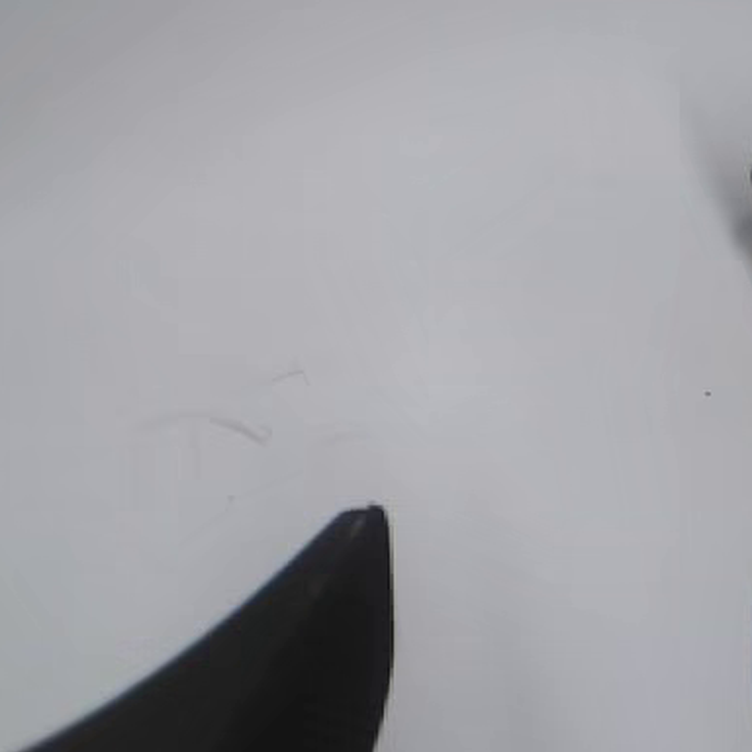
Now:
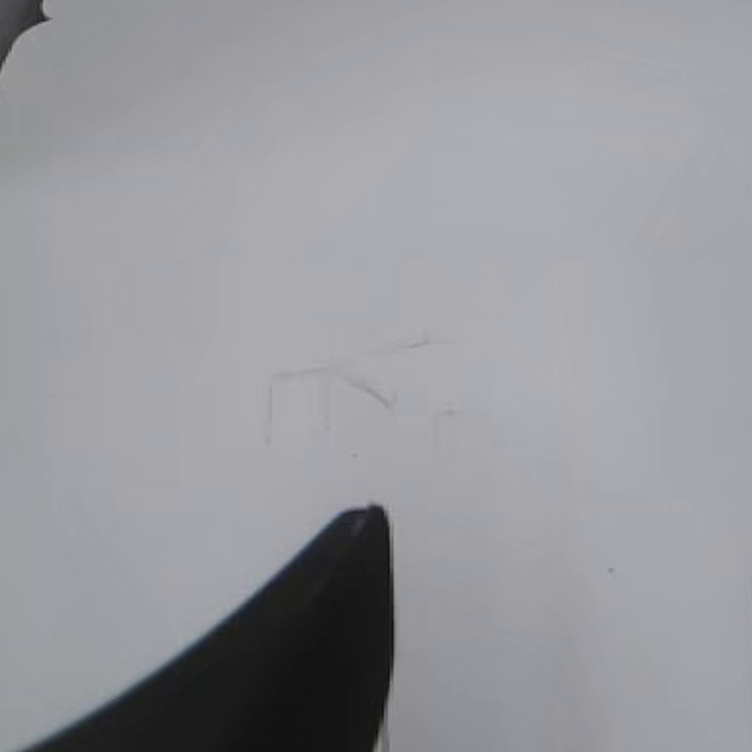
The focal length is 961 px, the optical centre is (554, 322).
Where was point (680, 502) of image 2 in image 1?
[568, 498]
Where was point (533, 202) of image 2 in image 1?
[387, 222]
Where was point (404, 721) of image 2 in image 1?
out of view
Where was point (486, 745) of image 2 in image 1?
out of view
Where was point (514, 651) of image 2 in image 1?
[420, 674]
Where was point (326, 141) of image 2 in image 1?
[162, 185]
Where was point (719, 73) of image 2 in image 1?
[556, 74]
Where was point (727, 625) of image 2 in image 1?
[628, 611]
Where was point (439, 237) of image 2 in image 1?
[294, 269]
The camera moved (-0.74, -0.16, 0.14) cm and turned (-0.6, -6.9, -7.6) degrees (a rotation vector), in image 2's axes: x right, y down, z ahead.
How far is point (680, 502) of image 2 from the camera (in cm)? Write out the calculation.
Match in image 1: (568, 498)
Lens distortion: small
Without the rotation = (568, 498) rotated by (0.6, 6.9, 7.6) degrees = (661, 497)
Shift in x = 661 − 680 = -19 px
Pixels from centre = 661 − 554 = 107 px
Depth = (focal length × move right − pixels from centre × move ahead) / shift = (961 × (-0.74) − 107 × 0.14) / (-19) = (-711.14 − 14.98) / (-19) = -726.12 / (-19) = 38.2 cm
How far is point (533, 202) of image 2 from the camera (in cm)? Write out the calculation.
Match in image 1: (387, 222)
Lens distortion: small
Without the rotation = (387, 222) rotated by (0.6, 6.9, 7.6) degrees = (519, 200)
Shift in x = 519 − 533 = -14 px
Pixels from centre = 519 − 554 = -35 px
Depth = (focal length × move right − pixels from centre × move ahead) / shift = (961 × (-0.74) − (-35) × 0.14) / (-14) = (-711.14 − (-4.9)) / (-14) = -706.24 / (-14) = 50.4 cm
